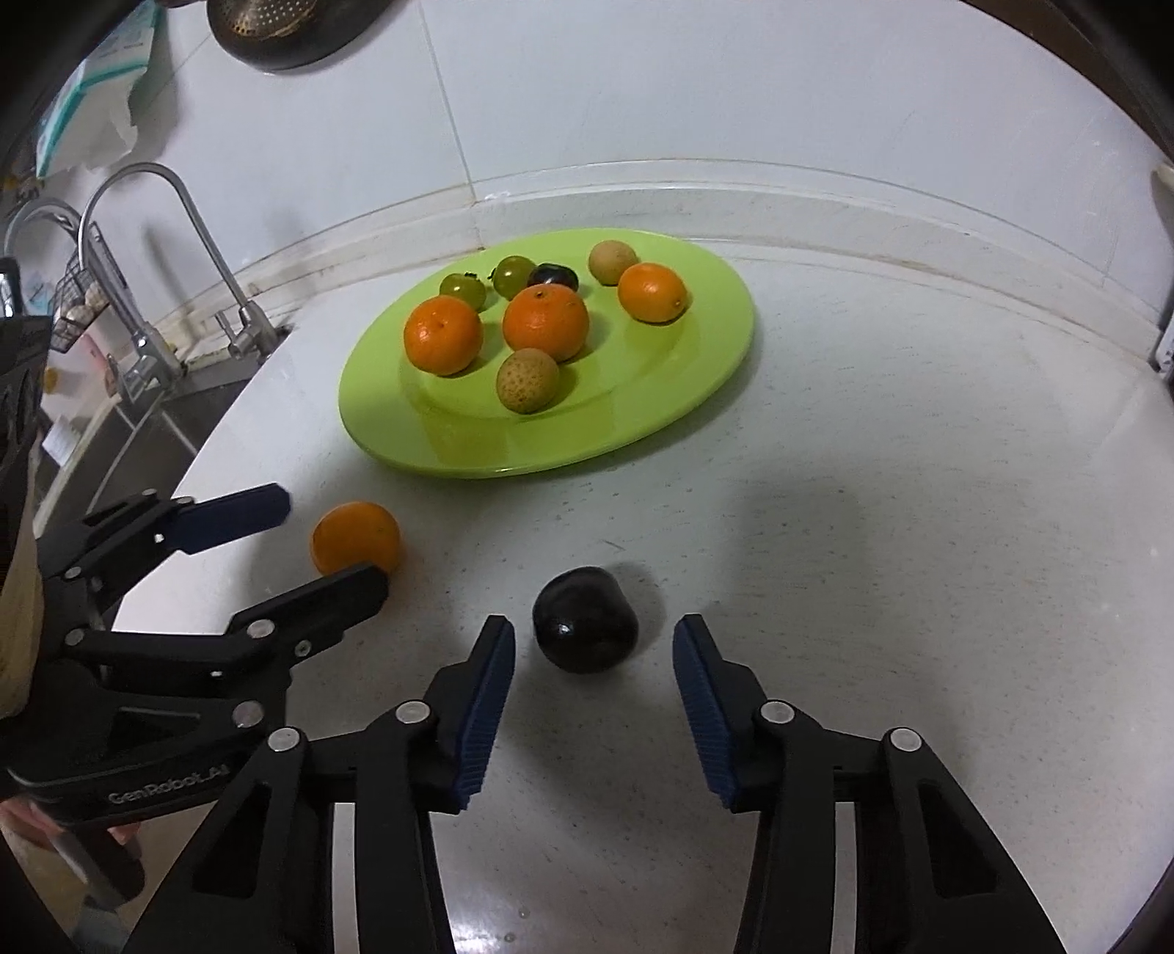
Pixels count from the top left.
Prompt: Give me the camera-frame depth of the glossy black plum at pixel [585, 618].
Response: Around 11.4 centimeters

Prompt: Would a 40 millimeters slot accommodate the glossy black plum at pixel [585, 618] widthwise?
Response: Yes

